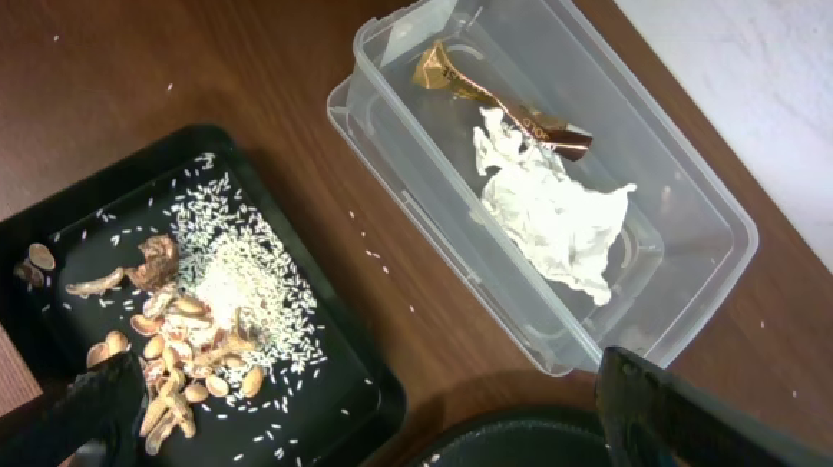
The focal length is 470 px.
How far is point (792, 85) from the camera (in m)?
0.448
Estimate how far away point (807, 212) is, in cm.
49.9
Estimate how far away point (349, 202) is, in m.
0.402
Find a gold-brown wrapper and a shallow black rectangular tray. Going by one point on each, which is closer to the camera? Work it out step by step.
Gold-brown wrapper: at (436, 75), depth ≈ 42.5 cm
Shallow black rectangular tray: at (53, 333), depth ≈ 32.6 cm
Depths: 32.6 < 42.5
Closer: shallow black rectangular tray
